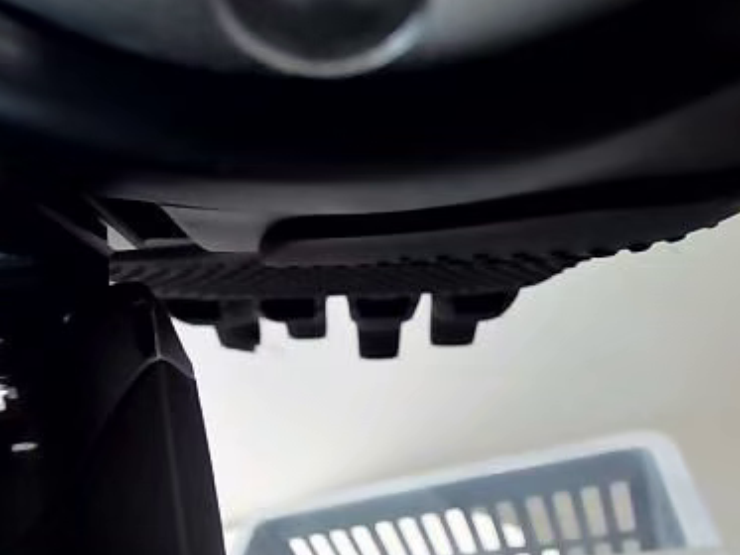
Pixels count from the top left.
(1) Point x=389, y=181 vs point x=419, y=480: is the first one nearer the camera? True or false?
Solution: True.
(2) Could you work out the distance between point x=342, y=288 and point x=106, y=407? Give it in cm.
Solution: 3.7 cm.
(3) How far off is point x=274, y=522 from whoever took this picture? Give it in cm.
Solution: 38.7 cm.
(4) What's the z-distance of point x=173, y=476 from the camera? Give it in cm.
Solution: 6.4 cm.
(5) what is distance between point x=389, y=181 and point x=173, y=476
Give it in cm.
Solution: 4.0 cm.
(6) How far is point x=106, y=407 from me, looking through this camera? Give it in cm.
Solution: 5.6 cm.
